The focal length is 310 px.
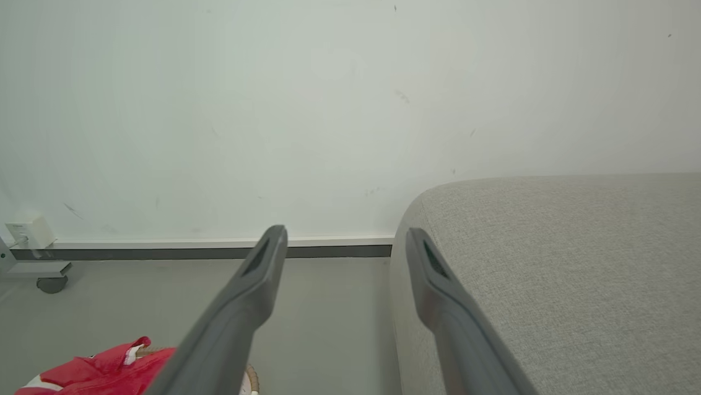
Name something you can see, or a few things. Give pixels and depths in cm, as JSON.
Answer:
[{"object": "seat", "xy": [585, 266], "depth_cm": 27.2}, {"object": "clothing", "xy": [96, 377], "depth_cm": 40.8}]

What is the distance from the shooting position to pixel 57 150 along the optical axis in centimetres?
72.7

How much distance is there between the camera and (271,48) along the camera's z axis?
2.023ft

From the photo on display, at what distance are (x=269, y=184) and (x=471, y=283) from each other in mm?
573

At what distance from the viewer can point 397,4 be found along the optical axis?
0.577m

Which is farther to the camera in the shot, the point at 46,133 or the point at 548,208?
the point at 46,133

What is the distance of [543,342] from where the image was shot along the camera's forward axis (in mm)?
221

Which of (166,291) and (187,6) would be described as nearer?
(187,6)

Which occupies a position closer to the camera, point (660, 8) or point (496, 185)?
point (496, 185)

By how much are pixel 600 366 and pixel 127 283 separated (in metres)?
0.988

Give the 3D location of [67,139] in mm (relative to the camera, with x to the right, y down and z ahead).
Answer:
(-689, -141, 713)

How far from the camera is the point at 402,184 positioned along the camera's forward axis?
2.446 feet

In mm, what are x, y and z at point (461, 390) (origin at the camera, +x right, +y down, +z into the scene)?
(23, 41, 61)

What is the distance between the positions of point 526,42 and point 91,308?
3.782ft

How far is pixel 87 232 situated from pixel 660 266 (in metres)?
1.195

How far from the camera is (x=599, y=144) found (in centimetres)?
68.3

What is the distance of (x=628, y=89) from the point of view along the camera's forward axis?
0.623 metres

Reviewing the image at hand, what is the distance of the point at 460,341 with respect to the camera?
0.215 ft
